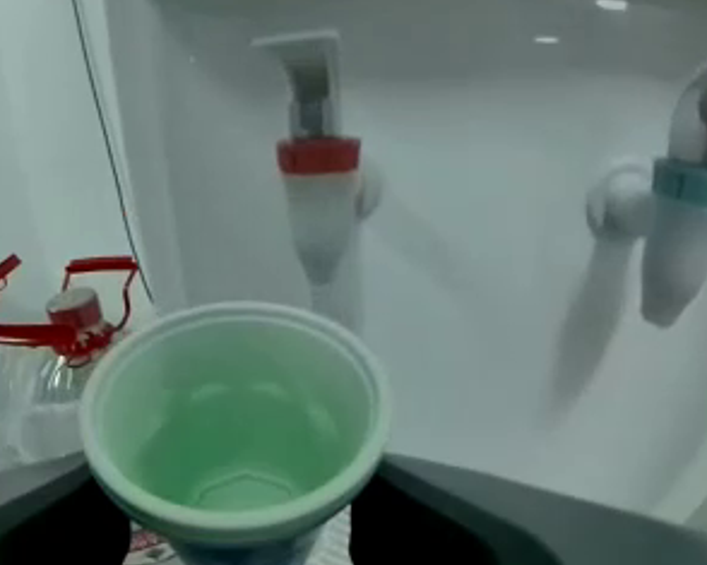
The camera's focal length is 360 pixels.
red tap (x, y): (316, 191)
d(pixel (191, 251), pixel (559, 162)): 155 mm
